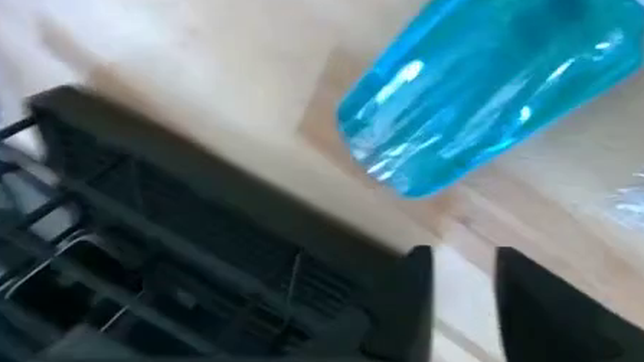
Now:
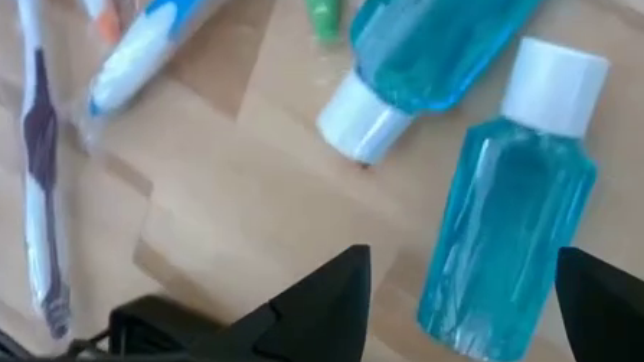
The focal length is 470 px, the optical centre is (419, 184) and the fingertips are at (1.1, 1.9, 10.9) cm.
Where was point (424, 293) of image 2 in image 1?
[349, 96]
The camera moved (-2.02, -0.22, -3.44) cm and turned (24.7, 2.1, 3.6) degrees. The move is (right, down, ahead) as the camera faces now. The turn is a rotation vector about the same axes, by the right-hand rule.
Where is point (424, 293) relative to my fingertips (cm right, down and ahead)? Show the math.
Same point in image 1: (349, 96)
Lens distortion: small
With the camera's turn undone = (349, 96) rotated by (-24.7, -2.1, -3.6) degrees = (331, 307)
Parallax in x = 331 - 424 = -93 px
Pixels from centre = 331 - 419 = -88 px
Depth = (focal length * move right - pixels from centre * move ahead) / parallax = (470 * (-2.02) - (-88) * (-3.44)) / (-93) = (-949.4 - 302.72) / (-93) = -1252.12 / (-93) = 13.5 cm
Right of the camera = (x - centre x) * depth / focal length = (424 - 419) * 13.5 / 470 = 0.1 cm
Down from the camera = (y - centre y) * depth / focal length = (293 - 184) * 13.5 / 470 = 3.1 cm
From the fingertips = (right, down, depth) - fingertips = (0.1, 3.1, 13.5) - (1.1, 1.9, 10.9) = (-1.0, 1.2, 2.6) cm
Between the fingers? no
